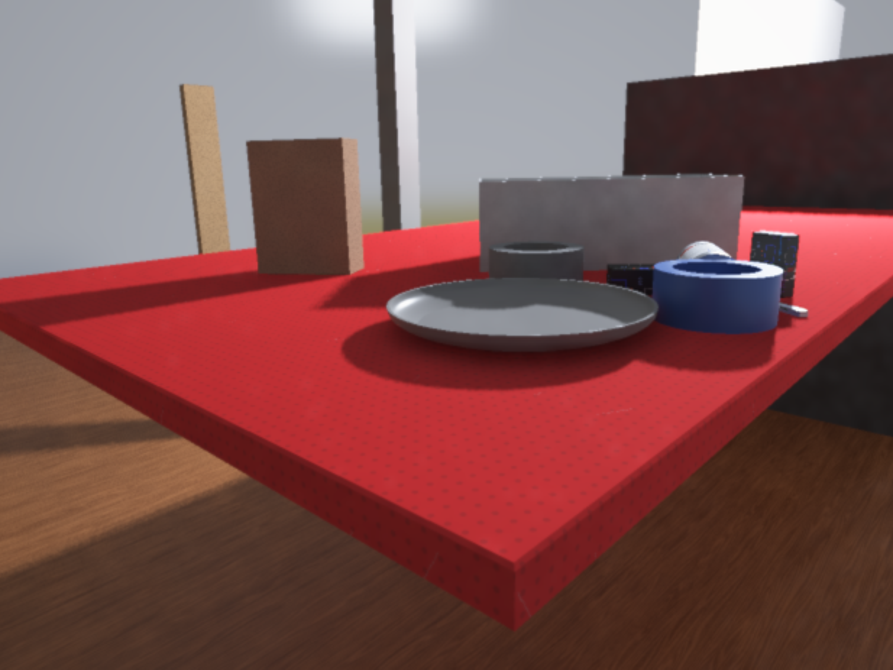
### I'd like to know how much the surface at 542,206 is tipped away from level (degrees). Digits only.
90

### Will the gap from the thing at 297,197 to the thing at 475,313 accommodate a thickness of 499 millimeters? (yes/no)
no

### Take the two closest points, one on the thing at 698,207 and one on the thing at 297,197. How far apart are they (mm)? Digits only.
168

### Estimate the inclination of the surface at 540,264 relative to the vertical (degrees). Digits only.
0

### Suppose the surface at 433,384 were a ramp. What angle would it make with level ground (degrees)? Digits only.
0

